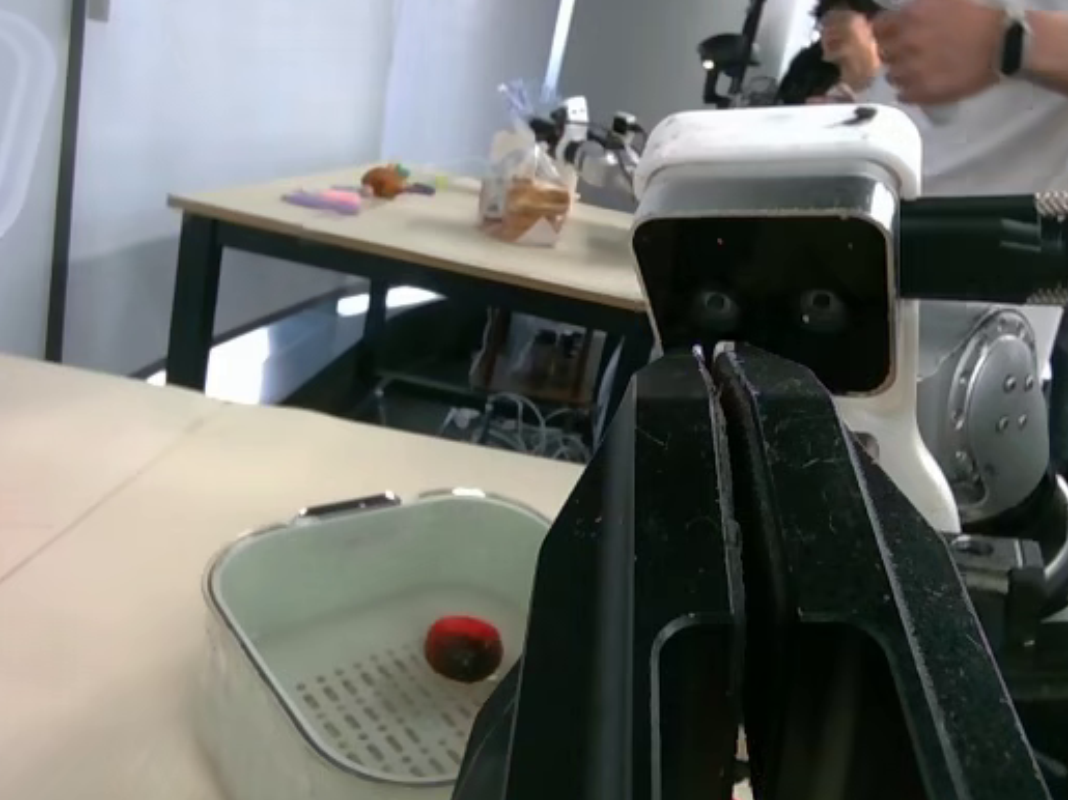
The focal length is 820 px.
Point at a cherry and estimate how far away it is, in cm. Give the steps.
Pixel: (461, 649)
Opposite edges: (424, 649), (502, 649)
Apparent size = 502 - 424 = 78 px
True size ≈ 3.4 cm
Depth = focal length × true size / apparent size = 820 × 3.4 / 78 = 35.7 cm
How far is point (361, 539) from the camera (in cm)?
36.4
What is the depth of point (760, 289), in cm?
13.2
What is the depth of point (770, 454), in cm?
6.8
